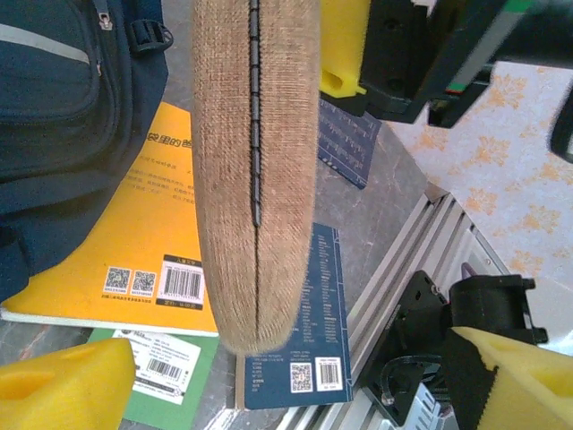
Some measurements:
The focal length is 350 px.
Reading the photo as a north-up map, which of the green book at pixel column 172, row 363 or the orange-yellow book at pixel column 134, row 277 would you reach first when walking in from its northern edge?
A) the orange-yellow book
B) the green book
A) the orange-yellow book
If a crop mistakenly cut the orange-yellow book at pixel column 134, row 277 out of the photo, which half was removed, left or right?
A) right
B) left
B) left
